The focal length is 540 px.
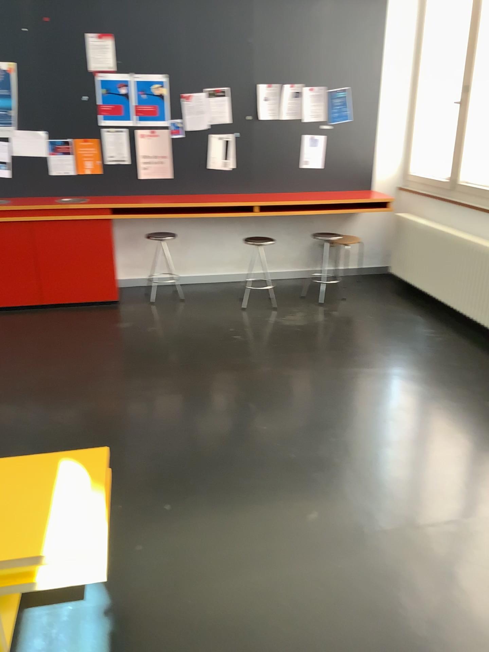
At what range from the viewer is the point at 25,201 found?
455cm

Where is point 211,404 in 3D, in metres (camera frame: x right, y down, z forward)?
(-0.19, 0.50, 3.18)

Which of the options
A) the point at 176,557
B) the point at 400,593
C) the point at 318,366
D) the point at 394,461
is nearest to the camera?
the point at 400,593

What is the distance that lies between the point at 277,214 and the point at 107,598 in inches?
145

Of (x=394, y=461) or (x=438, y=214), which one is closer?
(x=394, y=461)

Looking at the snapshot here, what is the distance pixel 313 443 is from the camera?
280 cm

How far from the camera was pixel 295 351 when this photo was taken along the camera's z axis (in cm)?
389

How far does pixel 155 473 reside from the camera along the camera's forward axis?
2.55 meters

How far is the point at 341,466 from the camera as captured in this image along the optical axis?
2611 mm

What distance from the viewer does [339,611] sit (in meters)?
1.84

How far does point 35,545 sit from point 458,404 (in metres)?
2.47

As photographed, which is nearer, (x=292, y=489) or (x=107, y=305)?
(x=292, y=489)

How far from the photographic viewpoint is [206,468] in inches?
102

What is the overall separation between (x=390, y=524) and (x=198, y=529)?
782mm

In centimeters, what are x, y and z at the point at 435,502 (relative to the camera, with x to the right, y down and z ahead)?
(84, 80, 237)

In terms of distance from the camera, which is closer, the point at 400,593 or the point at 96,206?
the point at 400,593

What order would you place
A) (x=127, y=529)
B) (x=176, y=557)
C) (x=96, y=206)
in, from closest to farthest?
(x=176, y=557) < (x=127, y=529) < (x=96, y=206)

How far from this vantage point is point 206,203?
4773mm

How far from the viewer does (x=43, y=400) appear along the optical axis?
3.20m

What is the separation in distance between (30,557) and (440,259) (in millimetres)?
3997

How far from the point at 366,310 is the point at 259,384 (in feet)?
5.56

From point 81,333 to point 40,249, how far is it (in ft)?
3.12

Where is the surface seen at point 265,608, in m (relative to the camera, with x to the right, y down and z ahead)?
(0.07, 0.98, 1.84)
